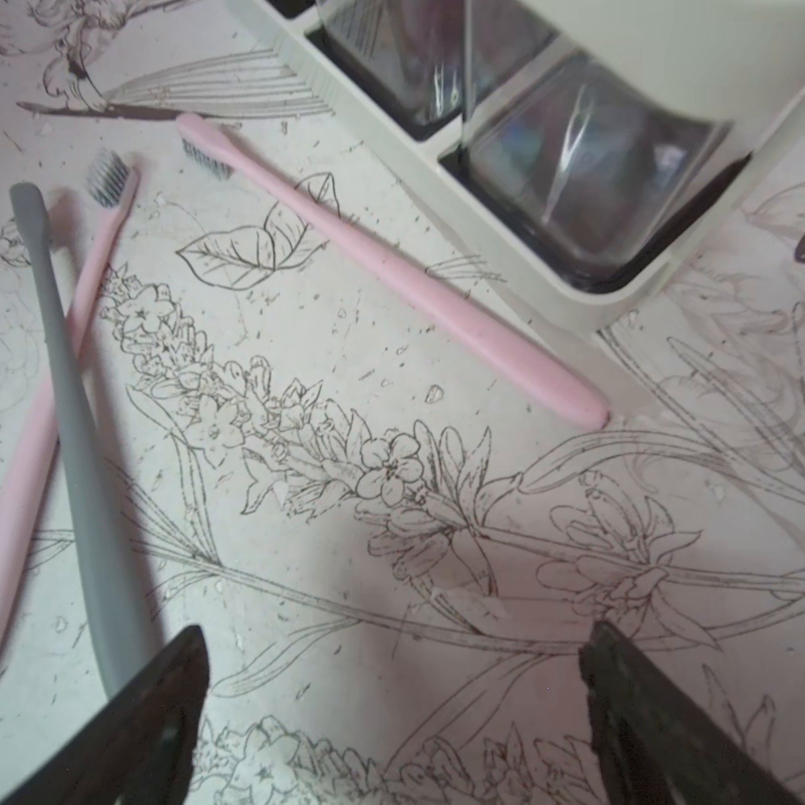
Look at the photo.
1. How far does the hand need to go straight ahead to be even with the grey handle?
29 mm.
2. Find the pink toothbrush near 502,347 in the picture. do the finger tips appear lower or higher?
Lower.
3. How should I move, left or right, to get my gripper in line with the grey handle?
Left.
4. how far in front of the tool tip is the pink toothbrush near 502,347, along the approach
78 mm.
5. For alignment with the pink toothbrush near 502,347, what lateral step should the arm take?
34 mm to the right.
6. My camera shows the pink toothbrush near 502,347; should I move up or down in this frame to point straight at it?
Up.
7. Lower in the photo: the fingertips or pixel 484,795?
Pixel 484,795.
